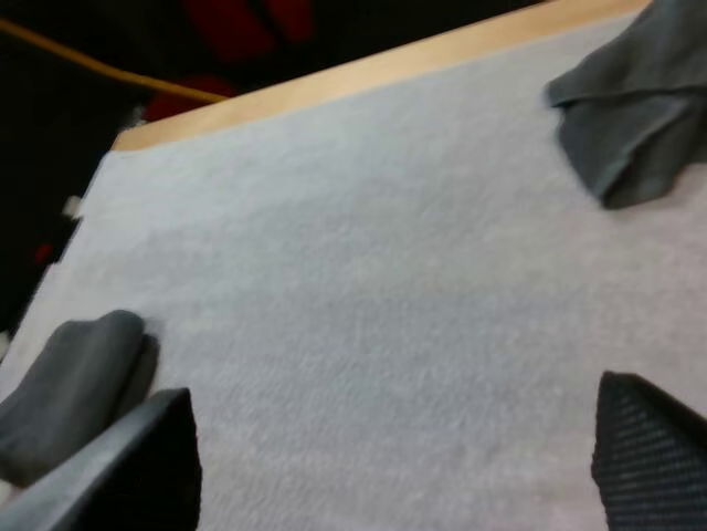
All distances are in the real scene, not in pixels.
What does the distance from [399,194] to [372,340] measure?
14.7cm

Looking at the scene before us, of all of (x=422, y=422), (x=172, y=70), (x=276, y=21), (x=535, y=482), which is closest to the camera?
(x=535, y=482)

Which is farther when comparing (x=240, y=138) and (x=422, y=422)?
(x=240, y=138)

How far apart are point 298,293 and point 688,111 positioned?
33.8 centimetres

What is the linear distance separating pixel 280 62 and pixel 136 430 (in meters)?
1.314

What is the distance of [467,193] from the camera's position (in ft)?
1.838

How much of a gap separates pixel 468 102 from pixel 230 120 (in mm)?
336

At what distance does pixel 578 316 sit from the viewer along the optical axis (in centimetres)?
45.0

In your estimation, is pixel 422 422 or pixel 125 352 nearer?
pixel 422 422

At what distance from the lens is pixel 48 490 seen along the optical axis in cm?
7.6

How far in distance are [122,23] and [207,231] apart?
759mm

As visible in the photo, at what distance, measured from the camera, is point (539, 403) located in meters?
0.431

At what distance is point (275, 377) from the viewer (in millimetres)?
560

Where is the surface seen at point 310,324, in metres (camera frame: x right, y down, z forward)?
(-0.043, 0.042, 0.572)

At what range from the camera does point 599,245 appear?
47.1 cm

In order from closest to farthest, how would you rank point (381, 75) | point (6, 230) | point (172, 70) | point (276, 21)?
point (381, 75)
point (6, 230)
point (276, 21)
point (172, 70)

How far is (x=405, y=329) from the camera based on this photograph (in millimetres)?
518

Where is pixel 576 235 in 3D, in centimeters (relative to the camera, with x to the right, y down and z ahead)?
(15.4, -2.9, 48.5)

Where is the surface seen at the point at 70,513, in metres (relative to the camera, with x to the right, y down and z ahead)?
(-0.031, 0.026, 0.073)

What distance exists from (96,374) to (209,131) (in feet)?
1.201

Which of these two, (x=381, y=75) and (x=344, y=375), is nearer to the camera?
(x=344, y=375)

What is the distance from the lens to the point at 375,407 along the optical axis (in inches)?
19.41

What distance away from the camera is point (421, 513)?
16.98 inches
